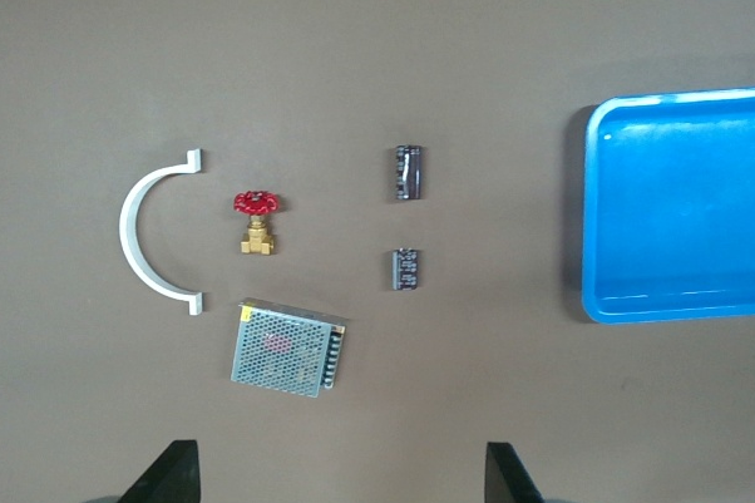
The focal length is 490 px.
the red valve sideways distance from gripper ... Left by 5.1 in.
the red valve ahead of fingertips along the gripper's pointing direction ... 16.0 in.
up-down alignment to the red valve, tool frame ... Up by 4.8 in.
